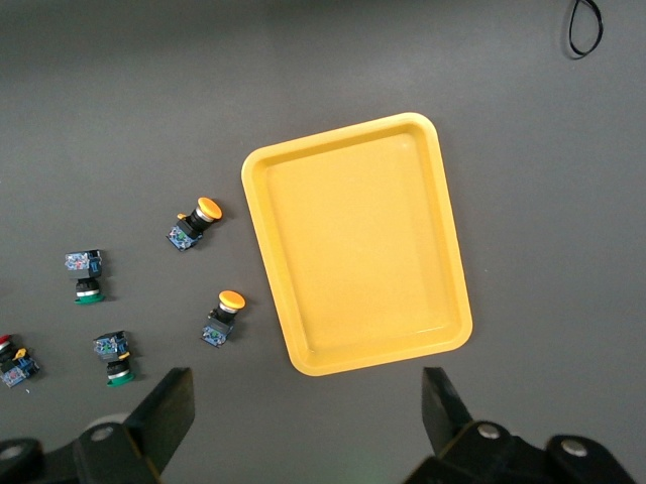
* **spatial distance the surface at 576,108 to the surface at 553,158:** 2.8 inches
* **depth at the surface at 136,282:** 23.6 inches
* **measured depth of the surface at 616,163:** 20.6 inches
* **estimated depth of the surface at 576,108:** 20.3 inches
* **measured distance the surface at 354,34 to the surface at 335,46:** 1.2 inches
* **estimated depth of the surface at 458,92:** 20.6 inches
